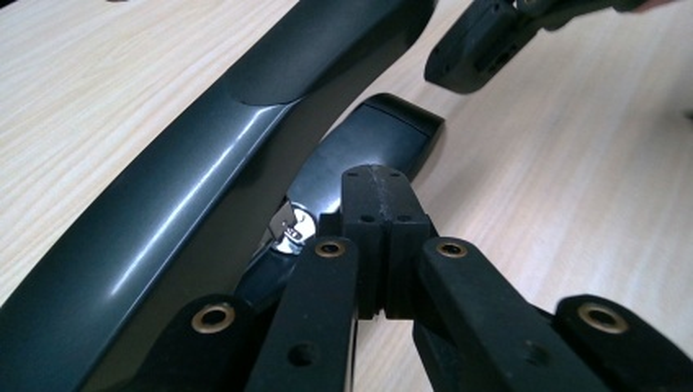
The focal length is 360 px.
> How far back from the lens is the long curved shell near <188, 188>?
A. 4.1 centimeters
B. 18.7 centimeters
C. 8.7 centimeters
C
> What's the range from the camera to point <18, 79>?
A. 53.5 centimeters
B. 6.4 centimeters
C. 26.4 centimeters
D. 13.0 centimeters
C
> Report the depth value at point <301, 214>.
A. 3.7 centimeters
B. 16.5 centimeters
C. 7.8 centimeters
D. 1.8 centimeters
B
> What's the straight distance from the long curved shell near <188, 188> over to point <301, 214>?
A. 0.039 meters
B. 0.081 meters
B
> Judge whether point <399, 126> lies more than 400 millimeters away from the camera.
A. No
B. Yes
A
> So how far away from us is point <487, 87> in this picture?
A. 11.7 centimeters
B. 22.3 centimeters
B
